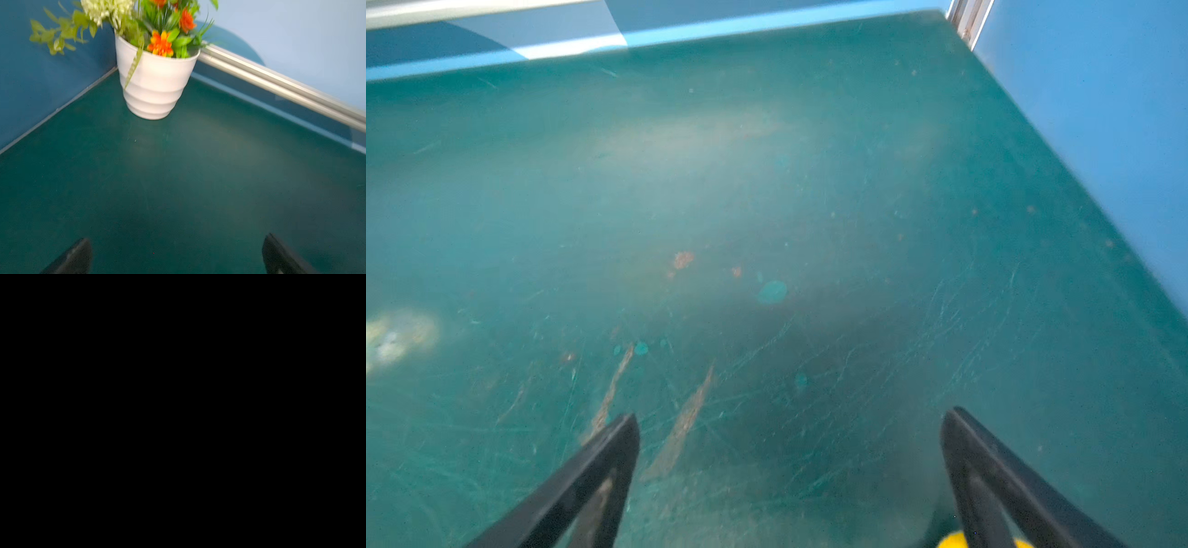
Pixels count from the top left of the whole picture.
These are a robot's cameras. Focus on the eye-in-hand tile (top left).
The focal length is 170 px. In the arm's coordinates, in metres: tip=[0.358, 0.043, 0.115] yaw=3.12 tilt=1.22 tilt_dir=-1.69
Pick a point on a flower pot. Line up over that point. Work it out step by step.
Flower pot: at (155, 84)
Going straight down, the gripper lands at: (149, 265)
Gap right in the image ≈ -0.023 m (as if seen from straight overhead; perspective puts the point's pixel right of the landing spot)
Gap up in the image ≈ 0.175 m
Image right, in the arm's axes = (cos(yaw), sin(yaw)) = (cos(3.12), sin(3.12)) = (-1.000, 0.022)
Image up, in the arm's axes = (-sin(yaw), cos(yaw)) = (-0.022, -1.000)
Move = gap right × image right + gap up × image up = -0.023 × (-1.000, 0.022) + 0.175 × (-0.022, -1.000) = (0.019, -0.176) m
Target = tip + move = (0.358, 0.043) + (0.019, -0.176) = (0.377, -0.133) m
Distance to move = √(0.019² + (-0.176)²) = 0.177 m
Lined up already (within 0.02 m)? 0.177 ≥ 0.02, so no
